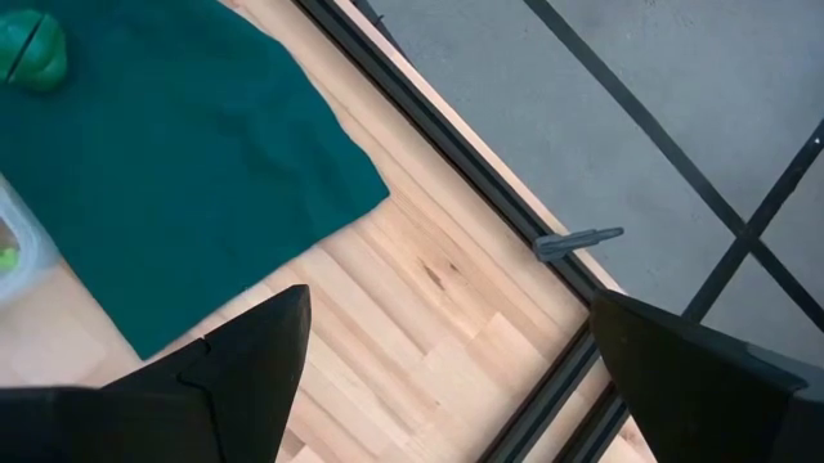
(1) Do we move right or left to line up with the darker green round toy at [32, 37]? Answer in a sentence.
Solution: The side of the gripper that the darker green round toy at [32, 37] is on is the left.
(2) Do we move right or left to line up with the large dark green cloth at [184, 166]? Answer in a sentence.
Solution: The side of the gripper that the large dark green cloth at [184, 166] is on is the left.
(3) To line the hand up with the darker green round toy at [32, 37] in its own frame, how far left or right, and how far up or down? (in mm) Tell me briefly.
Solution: Move 266 millimeters left and 81 millimeters up.
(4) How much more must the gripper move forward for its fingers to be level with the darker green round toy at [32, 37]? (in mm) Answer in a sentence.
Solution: The axial distance from the jaws to the darker green round toy at [32, 37] is 216 millimeters.
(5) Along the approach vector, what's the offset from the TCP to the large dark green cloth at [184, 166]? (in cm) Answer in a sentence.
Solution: The forward offset of the large dark green cloth at [184, 166] from the gripper's fingertips along the gripper's axis is 22.7 centimeters.
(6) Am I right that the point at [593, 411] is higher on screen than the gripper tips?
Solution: No.
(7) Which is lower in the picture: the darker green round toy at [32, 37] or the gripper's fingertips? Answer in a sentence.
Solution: The gripper's fingertips are lower in the picture.
